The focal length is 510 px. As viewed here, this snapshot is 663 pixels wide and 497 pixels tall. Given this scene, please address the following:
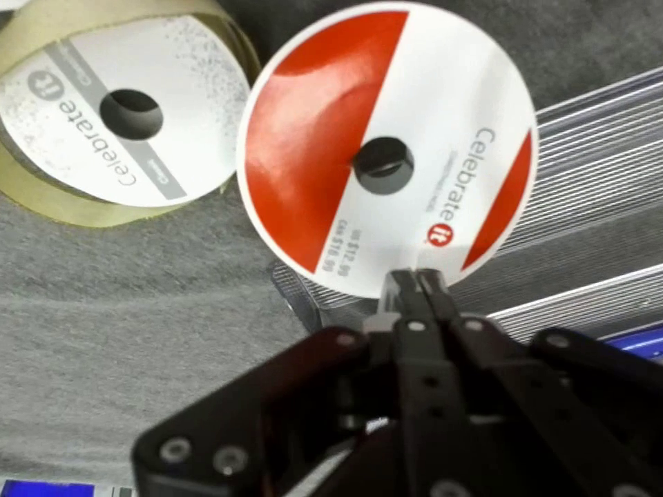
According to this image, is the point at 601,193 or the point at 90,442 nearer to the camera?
the point at 601,193

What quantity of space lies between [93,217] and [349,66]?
0.427ft

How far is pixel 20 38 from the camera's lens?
14.4 centimetres

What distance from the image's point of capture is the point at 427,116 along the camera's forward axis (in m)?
0.157

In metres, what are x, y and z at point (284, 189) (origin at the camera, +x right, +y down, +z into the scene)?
(-0.015, -0.019, 0.167)

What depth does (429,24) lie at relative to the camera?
14.2cm

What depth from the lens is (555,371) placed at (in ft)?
0.371

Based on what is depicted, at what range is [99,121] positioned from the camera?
17.1cm

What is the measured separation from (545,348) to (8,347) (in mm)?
294

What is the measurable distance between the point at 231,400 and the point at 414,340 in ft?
0.150

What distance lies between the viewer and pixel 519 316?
278mm

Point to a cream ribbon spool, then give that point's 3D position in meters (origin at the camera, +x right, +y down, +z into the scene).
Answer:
[79, 90], at (-0.081, -0.051, 0.162)

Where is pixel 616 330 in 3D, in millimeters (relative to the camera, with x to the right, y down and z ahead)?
(158, 46, 282)

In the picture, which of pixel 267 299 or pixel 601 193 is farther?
pixel 267 299

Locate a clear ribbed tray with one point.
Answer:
(637, 145)

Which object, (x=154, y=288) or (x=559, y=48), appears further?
(x=154, y=288)

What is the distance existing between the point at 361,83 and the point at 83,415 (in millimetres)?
325

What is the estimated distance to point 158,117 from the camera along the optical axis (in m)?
0.179

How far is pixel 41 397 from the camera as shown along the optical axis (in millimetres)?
335
